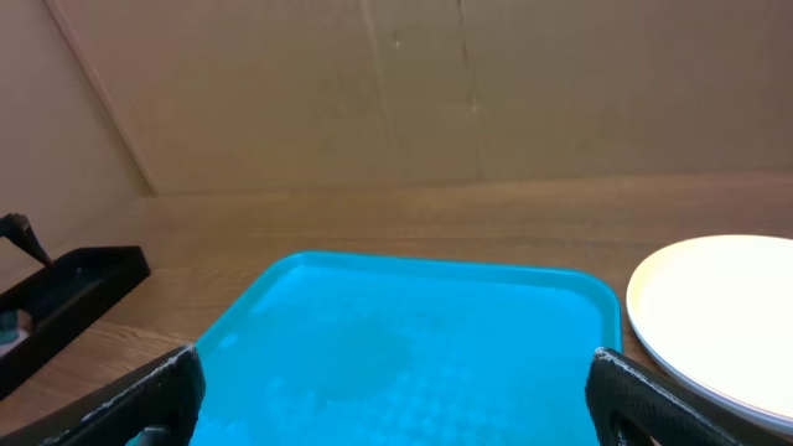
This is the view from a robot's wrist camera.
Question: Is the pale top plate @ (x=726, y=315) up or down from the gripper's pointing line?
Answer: down

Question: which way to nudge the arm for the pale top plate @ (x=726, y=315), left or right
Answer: right

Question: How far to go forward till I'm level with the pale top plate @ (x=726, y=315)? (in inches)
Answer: 7.7

